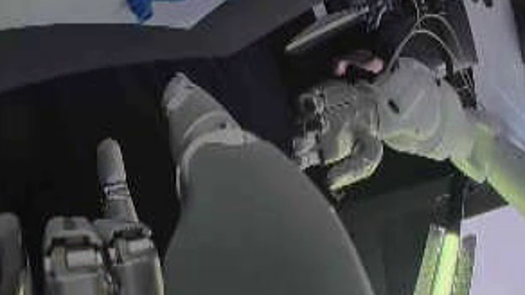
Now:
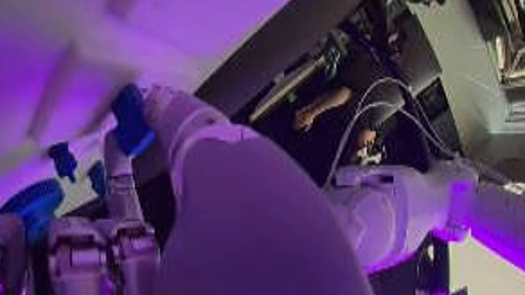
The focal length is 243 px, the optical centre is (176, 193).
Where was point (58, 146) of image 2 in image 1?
out of view
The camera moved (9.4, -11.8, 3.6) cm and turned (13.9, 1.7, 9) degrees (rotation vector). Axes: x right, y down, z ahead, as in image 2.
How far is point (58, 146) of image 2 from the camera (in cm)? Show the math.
Same point in image 1: out of view, so can't triangulate
Depth by eye ≈ 13.9 cm
